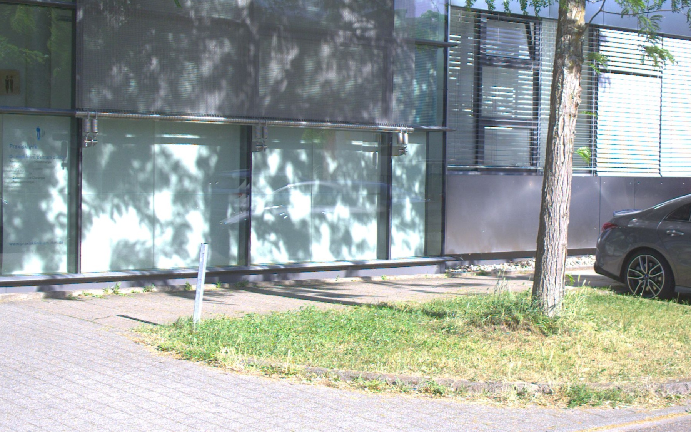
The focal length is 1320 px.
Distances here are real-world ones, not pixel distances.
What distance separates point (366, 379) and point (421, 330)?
6.99ft

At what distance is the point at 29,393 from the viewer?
29.0 ft

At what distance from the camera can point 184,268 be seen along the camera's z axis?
58.1ft

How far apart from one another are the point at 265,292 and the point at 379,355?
13.9 ft

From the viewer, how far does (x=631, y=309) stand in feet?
45.9

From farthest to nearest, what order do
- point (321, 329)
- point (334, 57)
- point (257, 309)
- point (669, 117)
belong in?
point (669, 117) → point (334, 57) → point (257, 309) → point (321, 329)

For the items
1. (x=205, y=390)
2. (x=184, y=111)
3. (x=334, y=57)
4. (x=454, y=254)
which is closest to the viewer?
(x=205, y=390)

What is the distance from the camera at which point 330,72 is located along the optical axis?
51.0 feet

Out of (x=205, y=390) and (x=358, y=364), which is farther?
(x=358, y=364)

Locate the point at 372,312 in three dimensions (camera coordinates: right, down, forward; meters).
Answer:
(0.27, 0.94, 12.92)

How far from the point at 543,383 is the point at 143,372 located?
2932mm

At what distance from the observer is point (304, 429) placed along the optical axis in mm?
8212

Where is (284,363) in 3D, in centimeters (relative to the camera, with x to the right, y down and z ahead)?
(-46, 111, 1002)

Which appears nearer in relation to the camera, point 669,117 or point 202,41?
point 202,41

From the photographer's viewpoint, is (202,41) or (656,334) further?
(202,41)

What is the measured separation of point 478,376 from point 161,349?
8.51 feet

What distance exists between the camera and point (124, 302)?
13.2m

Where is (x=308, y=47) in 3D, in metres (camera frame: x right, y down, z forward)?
(-0.43, -1.92, 15.18)

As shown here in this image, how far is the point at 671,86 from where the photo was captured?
20.8 metres

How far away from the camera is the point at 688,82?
832 inches

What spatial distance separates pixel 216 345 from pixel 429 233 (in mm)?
6742

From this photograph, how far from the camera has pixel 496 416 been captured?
8.98 meters

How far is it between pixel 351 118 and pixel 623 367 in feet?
19.9
